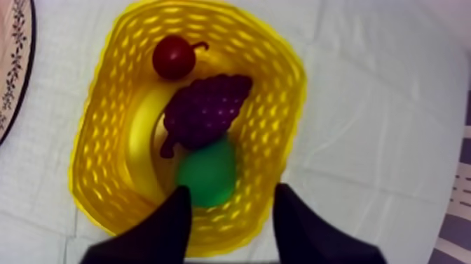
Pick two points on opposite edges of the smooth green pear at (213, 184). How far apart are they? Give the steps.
Real size: about 6.2 cm
Edge pixels: (197, 150), (223, 203)
Size in the image = sqrt((223 - 197)^2 + (203 - 150)^2) = 59 px
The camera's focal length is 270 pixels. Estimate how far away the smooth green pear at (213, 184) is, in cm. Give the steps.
Depth = focal length * real size / size in the image = 270 * 6.2 / 59 = 28.4 cm
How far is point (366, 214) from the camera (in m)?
0.400
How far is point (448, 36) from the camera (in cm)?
44.9
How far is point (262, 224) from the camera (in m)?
0.238
